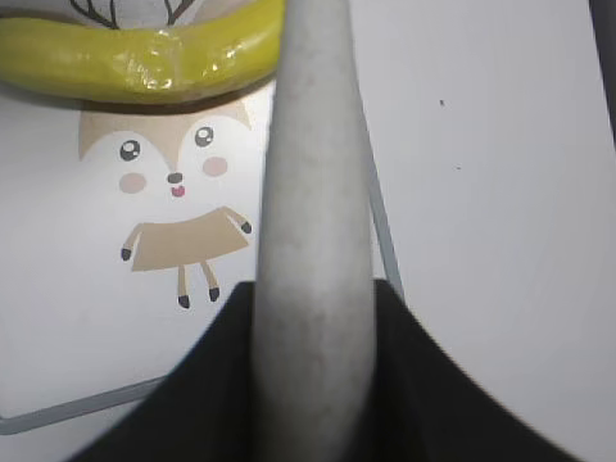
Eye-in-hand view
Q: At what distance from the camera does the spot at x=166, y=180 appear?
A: 33.8 cm
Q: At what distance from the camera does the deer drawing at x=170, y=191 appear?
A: 33.8 cm
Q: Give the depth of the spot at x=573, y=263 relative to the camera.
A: 37.6 cm
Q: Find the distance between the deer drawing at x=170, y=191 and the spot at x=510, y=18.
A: 22.4 cm
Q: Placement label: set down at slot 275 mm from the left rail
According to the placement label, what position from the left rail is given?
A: 275 mm
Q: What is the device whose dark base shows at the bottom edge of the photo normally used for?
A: Gripping and holding objects
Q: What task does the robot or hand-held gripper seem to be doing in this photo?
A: Picking up or placing a yellow item
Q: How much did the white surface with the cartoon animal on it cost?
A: The photo can't tell us what it cost.
